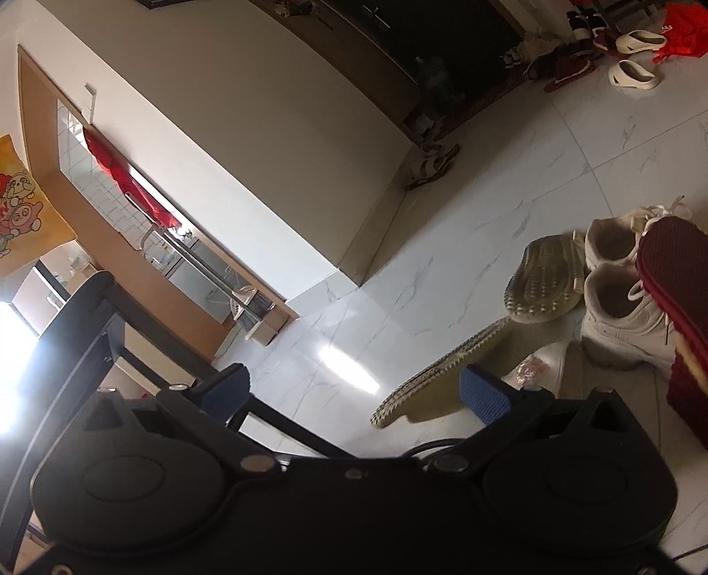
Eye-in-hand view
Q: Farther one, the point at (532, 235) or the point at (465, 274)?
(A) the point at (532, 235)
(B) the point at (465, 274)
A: B
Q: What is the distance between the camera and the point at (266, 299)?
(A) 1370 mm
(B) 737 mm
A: A
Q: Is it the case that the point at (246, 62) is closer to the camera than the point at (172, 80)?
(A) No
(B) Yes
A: A
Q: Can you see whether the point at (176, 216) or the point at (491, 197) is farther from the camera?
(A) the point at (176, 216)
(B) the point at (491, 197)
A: A
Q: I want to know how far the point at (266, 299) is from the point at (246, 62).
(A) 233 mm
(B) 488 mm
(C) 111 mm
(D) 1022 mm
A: D
